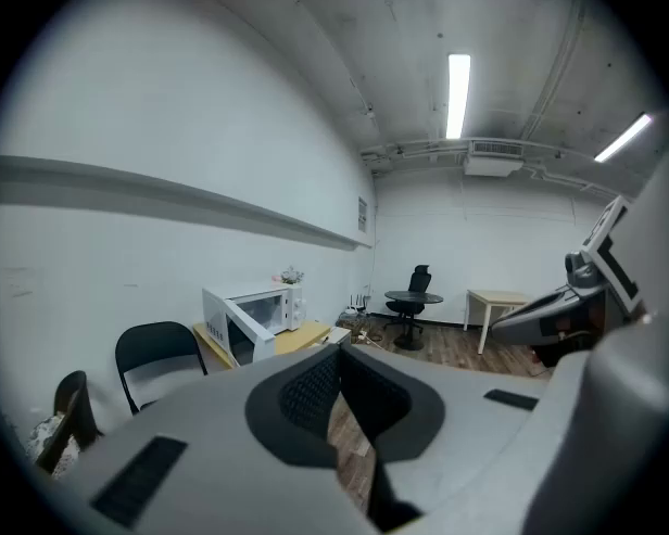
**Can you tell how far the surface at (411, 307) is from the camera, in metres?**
2.222 m

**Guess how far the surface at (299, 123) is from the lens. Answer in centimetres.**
119.3 cm

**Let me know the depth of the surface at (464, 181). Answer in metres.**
2.444 m

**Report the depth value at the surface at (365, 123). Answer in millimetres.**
1789 mm

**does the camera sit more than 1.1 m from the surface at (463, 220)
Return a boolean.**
true

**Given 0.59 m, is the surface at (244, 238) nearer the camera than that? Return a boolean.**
false

